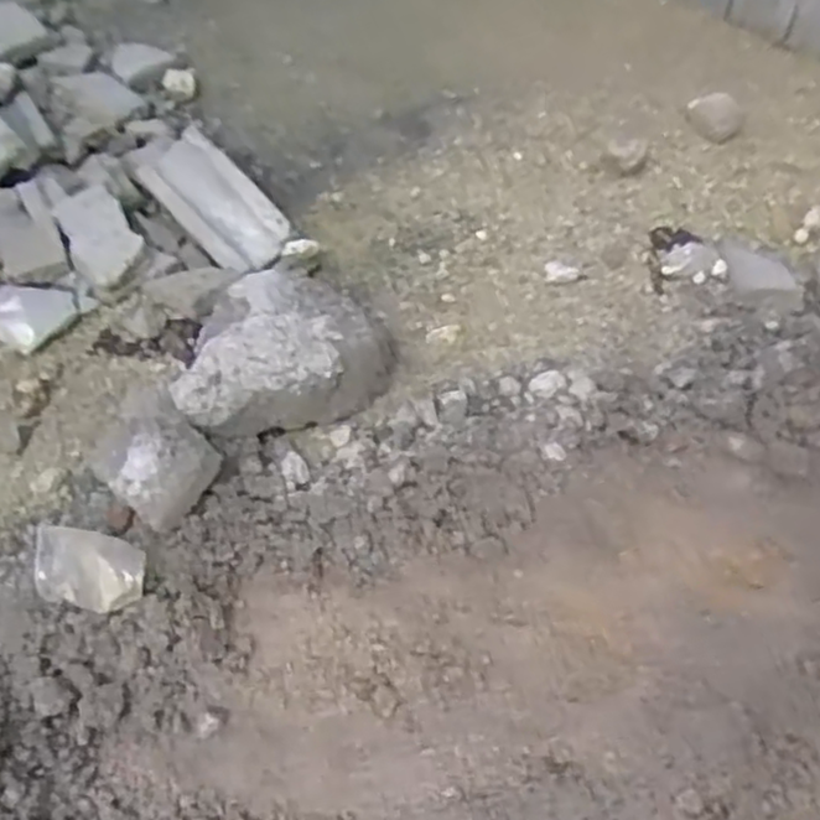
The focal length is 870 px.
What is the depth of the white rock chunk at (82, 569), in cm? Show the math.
Edge pixels: (33, 570), (145, 570)
Physical size ≈ 9.5 cm
Size in the image = 145 − 33 = 112 px
Depth = focal length × physical size / size in the image = 870 × 9.5 / 112 = 73.8 cm
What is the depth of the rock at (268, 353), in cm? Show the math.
Edge pixels: (171, 383), (387, 382)
Physical size ≈ 22.1 cm
Size in the image = √((387 − 171)² + (383 − 382)²) = 216 px
Depth = focal length × physical size / size in the image = 870 × 22.1 / 216 = 89.0 cm
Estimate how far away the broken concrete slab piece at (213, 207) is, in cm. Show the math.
Edge pixels: (155, 144), (271, 263)
Physical size ≈ 20.0 cm
Size in the image = √((271 − 155)² + (263 − 144)²) = 166 px
Depth = focal length × physical size / size in the image = 870 × 20.0 / 166 = 104.8 cm
